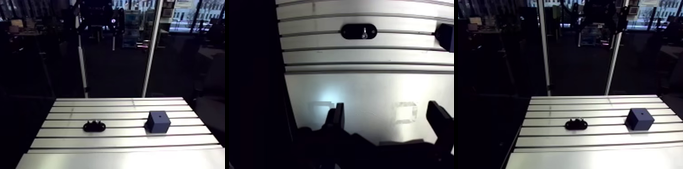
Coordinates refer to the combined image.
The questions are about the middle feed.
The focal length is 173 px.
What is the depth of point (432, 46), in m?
0.49
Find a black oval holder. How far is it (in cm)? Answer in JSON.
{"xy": [350, 32], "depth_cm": 47.5}
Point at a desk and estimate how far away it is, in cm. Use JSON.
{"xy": [391, 90], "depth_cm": 56.4}
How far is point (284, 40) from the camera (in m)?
0.51
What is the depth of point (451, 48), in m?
0.42
